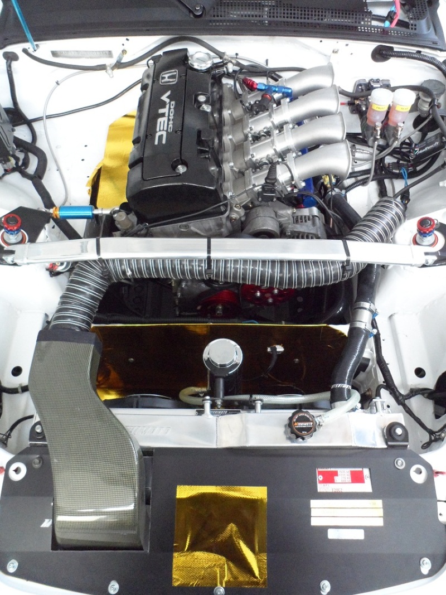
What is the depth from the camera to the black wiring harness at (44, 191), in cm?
110.0
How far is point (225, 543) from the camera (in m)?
0.77
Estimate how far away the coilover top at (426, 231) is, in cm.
100.0
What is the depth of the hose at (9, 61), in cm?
111.0
